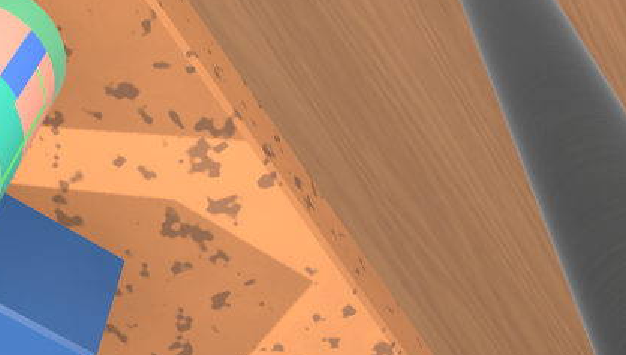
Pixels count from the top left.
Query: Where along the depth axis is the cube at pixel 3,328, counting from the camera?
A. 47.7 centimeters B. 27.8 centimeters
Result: B
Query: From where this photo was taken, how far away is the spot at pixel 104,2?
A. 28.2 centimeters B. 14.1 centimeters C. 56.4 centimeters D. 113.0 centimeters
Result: A
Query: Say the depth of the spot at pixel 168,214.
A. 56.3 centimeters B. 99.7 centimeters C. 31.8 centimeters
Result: C
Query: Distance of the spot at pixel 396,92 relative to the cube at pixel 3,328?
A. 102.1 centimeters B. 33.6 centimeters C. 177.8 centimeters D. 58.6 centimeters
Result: A
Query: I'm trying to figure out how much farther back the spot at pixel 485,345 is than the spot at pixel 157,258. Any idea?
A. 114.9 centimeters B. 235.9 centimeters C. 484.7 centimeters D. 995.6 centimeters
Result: A
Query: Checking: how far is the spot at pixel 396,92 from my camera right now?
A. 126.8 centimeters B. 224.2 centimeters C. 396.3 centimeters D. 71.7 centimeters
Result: A
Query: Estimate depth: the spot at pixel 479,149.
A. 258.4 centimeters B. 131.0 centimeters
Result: B
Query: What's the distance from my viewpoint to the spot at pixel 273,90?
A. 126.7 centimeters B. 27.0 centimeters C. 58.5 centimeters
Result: A
